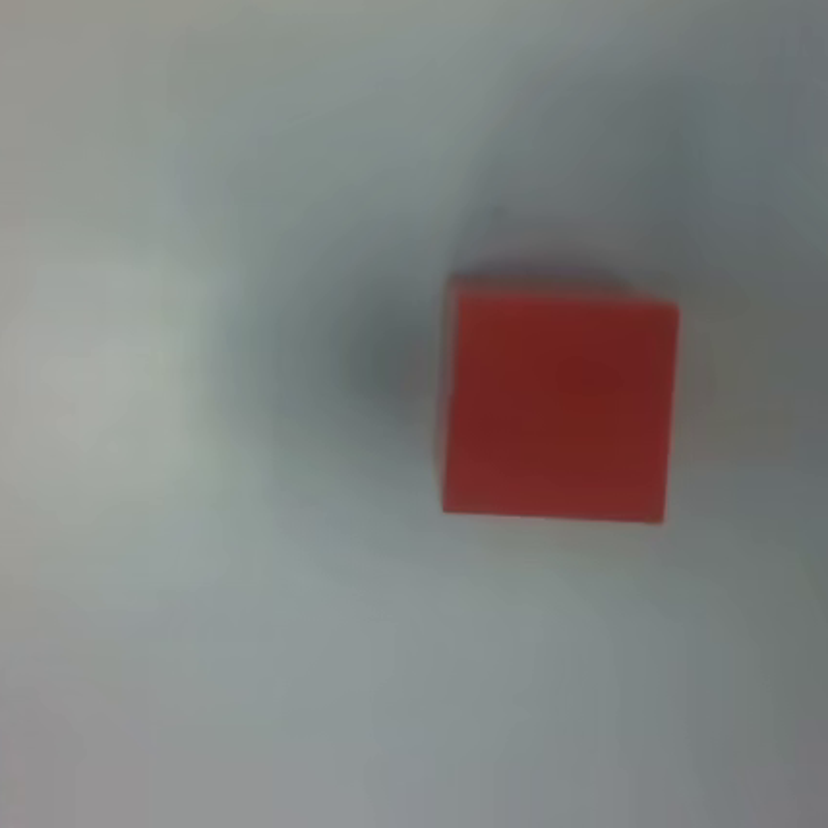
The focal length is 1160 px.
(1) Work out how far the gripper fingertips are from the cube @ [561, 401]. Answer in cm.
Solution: approximately 8.7 cm
